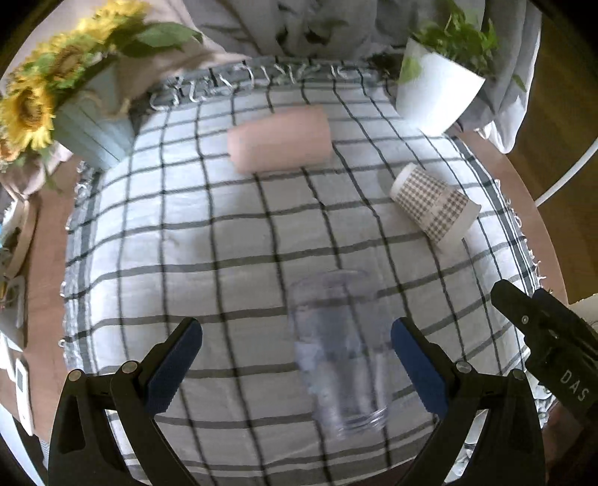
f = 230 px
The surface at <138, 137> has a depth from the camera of 29.1 centimetres.
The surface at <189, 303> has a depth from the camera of 20.1 centimetres.
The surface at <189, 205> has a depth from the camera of 24.1 centimetres.
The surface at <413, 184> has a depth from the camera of 20.9 centimetres.
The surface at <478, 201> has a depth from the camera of 26.6 centimetres.
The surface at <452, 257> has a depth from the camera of 23.0 centimetres.
